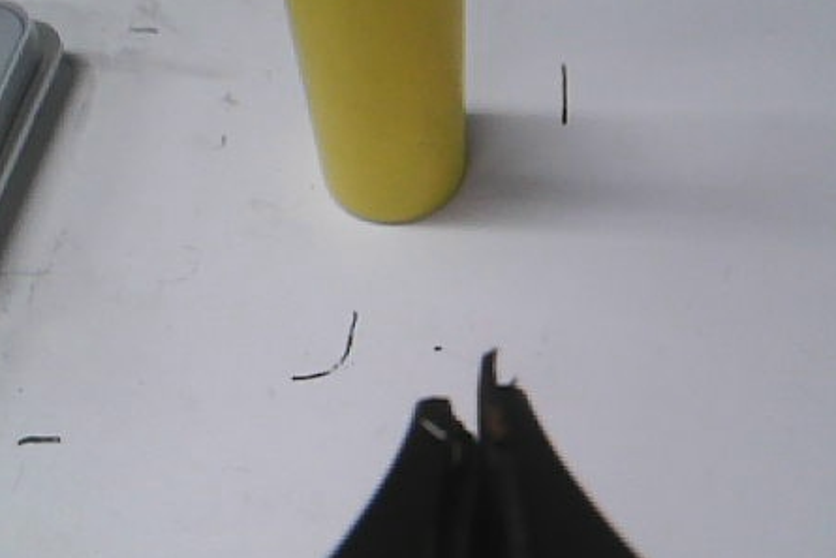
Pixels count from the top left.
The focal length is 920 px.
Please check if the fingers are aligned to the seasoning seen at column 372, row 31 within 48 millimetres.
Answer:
yes
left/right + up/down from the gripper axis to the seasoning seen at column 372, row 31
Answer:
Move the gripper 1.2 inches to the left and 0.8 inches up.
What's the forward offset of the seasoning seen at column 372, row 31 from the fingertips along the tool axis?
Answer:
That'd be 7.8 inches.
